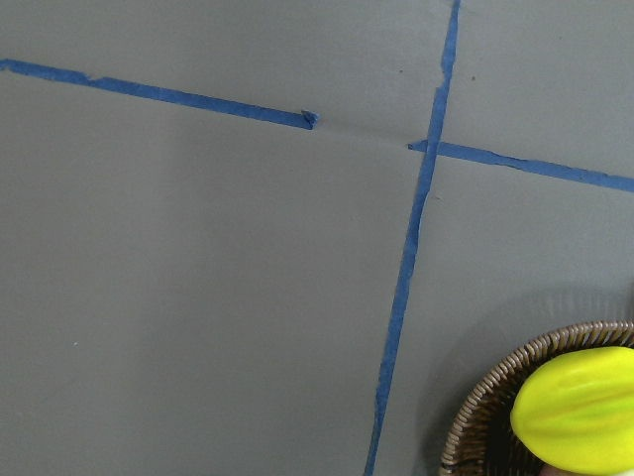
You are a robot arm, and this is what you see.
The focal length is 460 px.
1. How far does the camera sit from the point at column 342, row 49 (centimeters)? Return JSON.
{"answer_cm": 35}
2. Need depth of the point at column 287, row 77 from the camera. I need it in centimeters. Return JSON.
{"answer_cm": 35}
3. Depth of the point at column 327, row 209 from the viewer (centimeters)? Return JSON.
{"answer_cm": 35}
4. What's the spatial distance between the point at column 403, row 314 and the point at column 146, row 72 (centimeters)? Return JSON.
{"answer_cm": 27}
